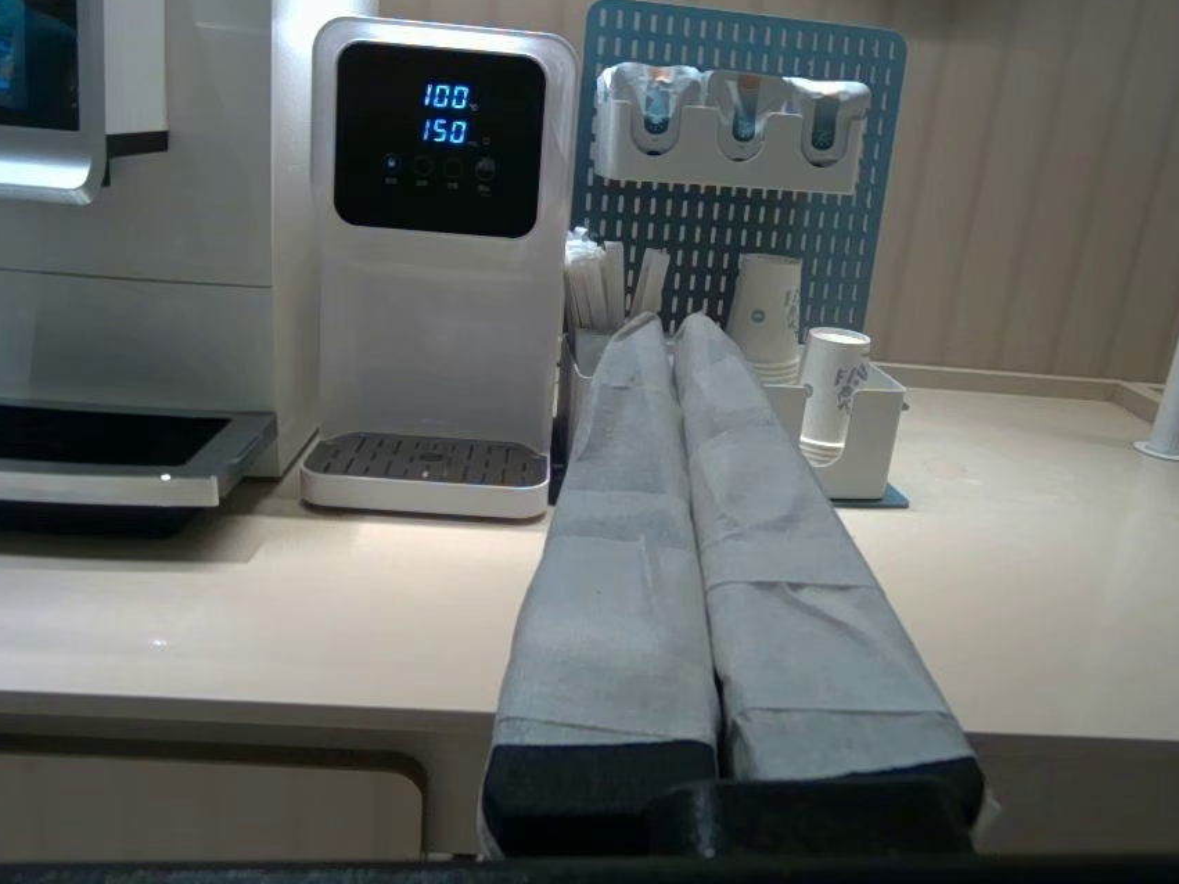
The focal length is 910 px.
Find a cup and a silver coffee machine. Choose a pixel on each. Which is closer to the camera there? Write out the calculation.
Cup: pixel (834, 366), depth ≈ 75.4 cm
Silver coffee machine: pixel (58, 40), depth ≈ 51.2 cm
Comparison: 51.2 < 75.4
Closer to the camera: silver coffee machine
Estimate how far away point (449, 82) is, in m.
0.62
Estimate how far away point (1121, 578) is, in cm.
69.7
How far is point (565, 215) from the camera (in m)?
0.67
